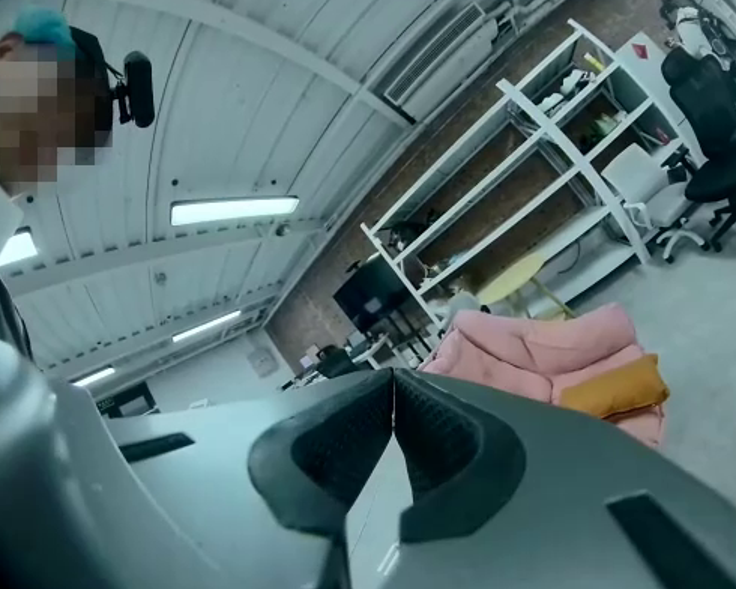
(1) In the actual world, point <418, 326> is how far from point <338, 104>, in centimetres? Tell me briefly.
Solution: The vector from point <418, 326> to point <338, 104> has a length of 302 centimetres.
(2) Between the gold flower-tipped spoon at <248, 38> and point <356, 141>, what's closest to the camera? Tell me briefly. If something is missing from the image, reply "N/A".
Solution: N/A
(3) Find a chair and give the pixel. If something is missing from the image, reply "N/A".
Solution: <533, 340>
